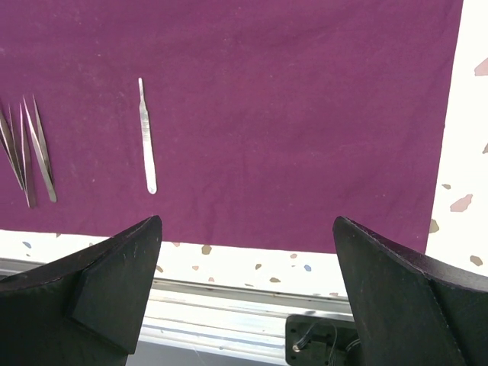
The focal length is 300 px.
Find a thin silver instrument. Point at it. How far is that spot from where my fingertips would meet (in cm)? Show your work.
Where the fingertips would meet: pixel (247, 223), depth ≈ 14.9 cm
Thin silver instrument: pixel (149, 167), depth ≈ 33.5 cm
Ahead = object depth − fingertip depth = 33.5 − 14.9 = 18.6 cm
Right of the fingertips ≈ -11.1 cm
Down from the fingertips ≈ -4.1 cm
Distance = √(ahead² + right² + down²) = √(18.6² + (-11.1)² + (-4.1)²) = 22.0 cm
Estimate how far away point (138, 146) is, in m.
0.330
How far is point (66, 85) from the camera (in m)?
0.327
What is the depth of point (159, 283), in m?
0.388
